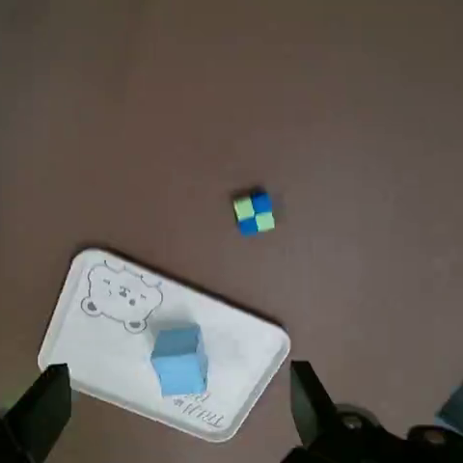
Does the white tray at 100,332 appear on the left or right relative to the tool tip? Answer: Left
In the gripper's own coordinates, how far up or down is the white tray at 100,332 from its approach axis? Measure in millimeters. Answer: Down 121 millimetres
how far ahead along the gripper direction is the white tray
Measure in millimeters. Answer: 341 millimetres
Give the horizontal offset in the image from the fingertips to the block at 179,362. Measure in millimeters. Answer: Left 22 millimetres
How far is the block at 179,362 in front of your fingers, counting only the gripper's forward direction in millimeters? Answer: 287 millimetres
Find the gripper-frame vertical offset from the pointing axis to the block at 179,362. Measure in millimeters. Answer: Down 138 millimetres
